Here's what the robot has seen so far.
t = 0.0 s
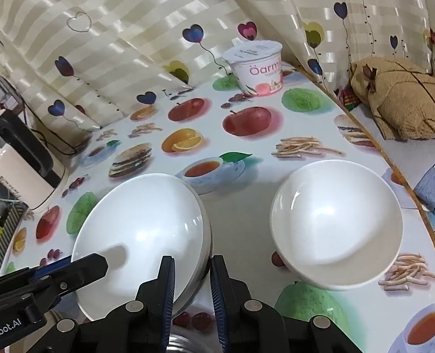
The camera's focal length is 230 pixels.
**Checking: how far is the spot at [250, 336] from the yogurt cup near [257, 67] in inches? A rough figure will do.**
15 inches

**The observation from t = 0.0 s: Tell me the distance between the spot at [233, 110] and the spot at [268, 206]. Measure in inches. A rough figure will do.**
9 inches

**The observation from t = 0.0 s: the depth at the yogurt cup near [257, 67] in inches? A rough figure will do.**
14 inches

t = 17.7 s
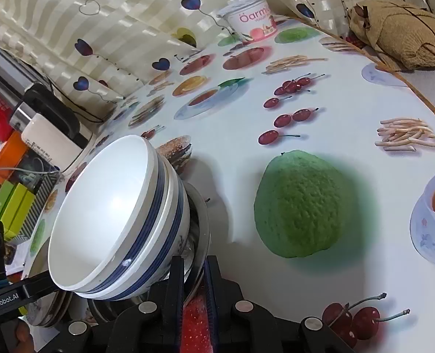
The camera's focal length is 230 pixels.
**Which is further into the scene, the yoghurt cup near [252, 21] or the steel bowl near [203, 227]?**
the yoghurt cup

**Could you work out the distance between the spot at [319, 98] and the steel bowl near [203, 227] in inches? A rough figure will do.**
7 inches

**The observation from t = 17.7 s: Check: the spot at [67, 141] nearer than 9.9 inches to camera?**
no

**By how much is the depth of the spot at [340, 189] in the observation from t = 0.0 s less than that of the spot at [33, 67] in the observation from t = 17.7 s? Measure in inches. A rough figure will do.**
11 inches

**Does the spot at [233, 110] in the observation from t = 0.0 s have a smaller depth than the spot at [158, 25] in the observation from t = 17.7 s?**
yes

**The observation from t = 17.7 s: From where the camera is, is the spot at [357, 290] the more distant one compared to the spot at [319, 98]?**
no

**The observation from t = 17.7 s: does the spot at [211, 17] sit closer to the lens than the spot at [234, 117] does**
no

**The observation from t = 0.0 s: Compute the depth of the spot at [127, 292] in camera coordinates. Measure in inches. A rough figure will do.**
6 inches

